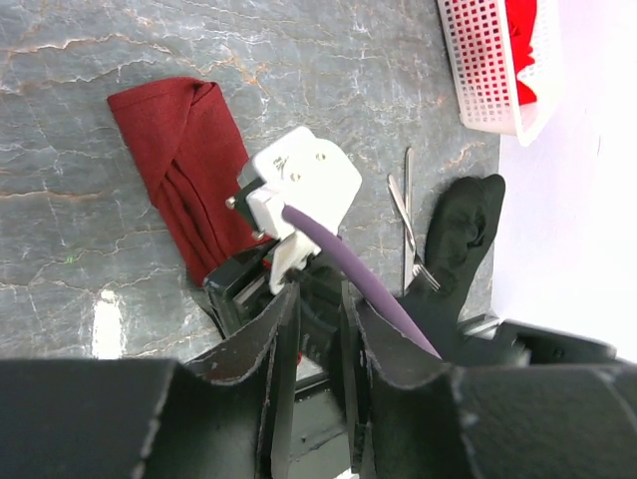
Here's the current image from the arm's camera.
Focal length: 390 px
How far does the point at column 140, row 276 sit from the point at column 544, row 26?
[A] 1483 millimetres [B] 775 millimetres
[B]
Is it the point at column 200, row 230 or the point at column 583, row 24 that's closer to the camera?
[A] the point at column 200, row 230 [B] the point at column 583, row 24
[A]
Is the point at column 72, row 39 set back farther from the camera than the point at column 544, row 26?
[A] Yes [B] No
[B]
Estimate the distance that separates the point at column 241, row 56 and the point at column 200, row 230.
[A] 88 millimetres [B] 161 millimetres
[B]
